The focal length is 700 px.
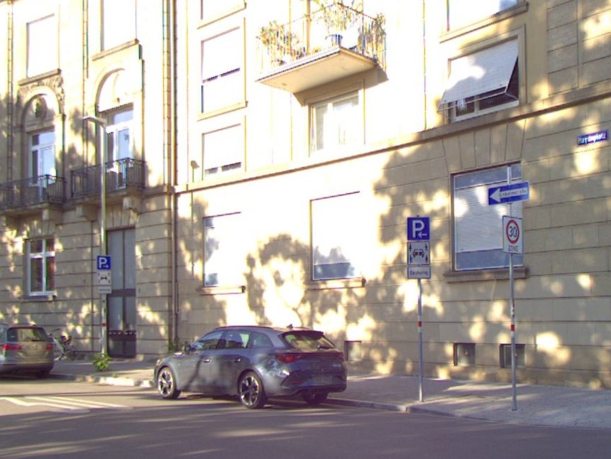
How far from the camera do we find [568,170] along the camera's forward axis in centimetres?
1382

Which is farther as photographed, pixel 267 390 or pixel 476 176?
pixel 476 176

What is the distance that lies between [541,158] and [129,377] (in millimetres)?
11391

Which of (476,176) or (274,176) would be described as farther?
(274,176)

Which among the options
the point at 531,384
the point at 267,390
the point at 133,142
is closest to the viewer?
the point at 267,390

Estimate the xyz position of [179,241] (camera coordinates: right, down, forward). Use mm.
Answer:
(-4059, 392, 22731)

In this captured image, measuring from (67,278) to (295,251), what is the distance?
34.7 feet

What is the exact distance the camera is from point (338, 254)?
726 inches

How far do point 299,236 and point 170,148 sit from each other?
6.21m

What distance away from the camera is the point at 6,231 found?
28046mm

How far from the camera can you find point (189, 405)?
12224 mm

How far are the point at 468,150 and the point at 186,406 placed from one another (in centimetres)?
815

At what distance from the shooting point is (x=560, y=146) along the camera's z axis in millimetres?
14043

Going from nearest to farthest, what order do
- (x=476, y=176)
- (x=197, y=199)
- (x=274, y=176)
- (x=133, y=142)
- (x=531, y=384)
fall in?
(x=531, y=384), (x=476, y=176), (x=274, y=176), (x=197, y=199), (x=133, y=142)

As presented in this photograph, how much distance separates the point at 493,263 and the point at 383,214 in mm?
3244

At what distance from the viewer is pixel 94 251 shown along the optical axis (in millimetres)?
20369

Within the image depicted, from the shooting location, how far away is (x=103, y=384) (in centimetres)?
1750

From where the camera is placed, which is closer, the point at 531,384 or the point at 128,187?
the point at 531,384

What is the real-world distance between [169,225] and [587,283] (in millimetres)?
13599

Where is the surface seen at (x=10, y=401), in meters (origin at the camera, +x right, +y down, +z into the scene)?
(-5.56, 3.10, 13.10)

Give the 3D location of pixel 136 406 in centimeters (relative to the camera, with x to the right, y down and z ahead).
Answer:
(-292, 294, 1200)

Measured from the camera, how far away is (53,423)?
1008cm

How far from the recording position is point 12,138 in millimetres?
28207
